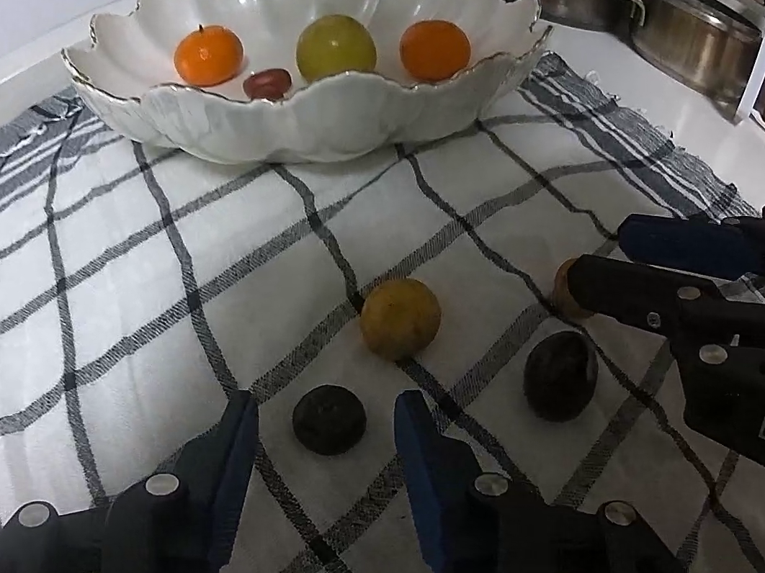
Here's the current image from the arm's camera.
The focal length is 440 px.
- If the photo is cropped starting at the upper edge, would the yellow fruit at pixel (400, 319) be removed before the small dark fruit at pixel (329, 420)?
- Yes
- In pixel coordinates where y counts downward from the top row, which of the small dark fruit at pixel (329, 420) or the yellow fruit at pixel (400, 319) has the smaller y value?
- The yellow fruit
